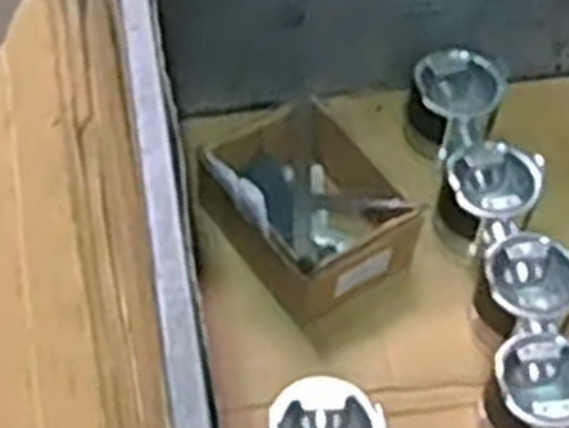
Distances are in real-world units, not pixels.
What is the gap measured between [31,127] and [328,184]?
12.73 inches

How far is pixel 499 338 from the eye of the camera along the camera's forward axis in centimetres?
106.6

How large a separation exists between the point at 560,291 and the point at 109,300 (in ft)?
1.444

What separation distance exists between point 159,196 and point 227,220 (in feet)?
1.711

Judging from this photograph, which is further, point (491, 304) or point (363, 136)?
point (363, 136)

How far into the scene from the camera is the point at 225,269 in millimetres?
1124

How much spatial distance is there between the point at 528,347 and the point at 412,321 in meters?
0.167

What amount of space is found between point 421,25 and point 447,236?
243 mm

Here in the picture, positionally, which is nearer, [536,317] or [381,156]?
[536,317]

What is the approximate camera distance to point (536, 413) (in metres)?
0.943

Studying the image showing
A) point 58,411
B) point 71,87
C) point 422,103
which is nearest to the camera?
point 58,411

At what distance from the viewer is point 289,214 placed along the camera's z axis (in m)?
1.127

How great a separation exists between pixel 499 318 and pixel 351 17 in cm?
37.8

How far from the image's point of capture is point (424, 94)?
1181 mm

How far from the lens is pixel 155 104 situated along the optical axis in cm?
66.7

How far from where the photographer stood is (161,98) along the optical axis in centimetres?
67.3

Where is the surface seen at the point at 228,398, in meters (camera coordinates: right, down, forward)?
(-0.055, 0.182, 1.044)

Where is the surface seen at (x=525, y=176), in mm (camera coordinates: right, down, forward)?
(252, -39, 1122)

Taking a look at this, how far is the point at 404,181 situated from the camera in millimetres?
1230

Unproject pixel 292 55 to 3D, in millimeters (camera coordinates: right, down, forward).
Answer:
(9, -179, 1213)

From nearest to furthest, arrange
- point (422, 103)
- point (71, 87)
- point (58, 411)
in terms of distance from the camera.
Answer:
point (58, 411)
point (71, 87)
point (422, 103)

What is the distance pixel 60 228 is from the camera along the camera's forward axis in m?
0.984

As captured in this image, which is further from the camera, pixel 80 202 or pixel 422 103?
pixel 422 103
